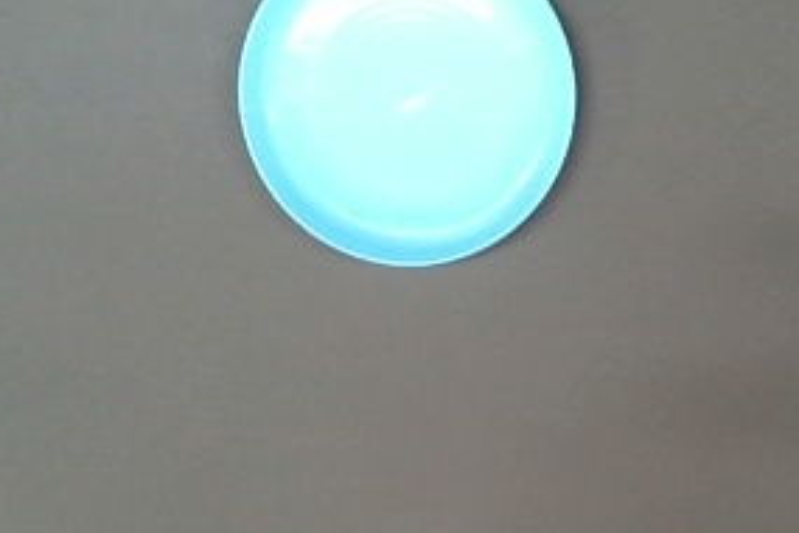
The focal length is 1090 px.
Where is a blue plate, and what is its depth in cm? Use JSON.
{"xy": [405, 65], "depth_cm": 59.7}
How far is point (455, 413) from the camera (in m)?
0.643
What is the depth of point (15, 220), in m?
0.634
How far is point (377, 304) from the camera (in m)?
0.632
